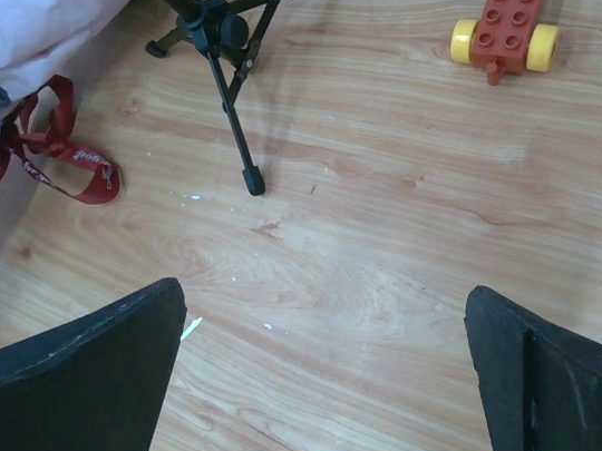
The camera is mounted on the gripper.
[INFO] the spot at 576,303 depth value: 26cm.
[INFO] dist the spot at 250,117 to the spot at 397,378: 23cm.
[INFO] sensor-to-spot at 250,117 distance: 39cm.
